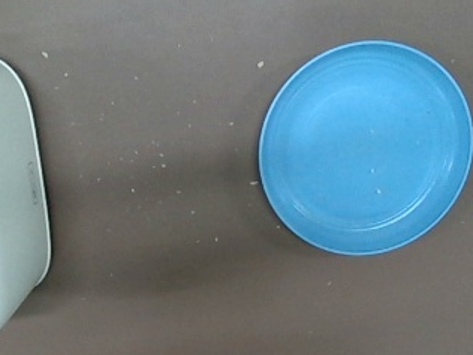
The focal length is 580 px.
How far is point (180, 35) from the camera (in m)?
0.522
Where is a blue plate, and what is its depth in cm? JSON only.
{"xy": [367, 129], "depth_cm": 54.4}
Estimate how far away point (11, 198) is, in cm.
46.6
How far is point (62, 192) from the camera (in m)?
0.563
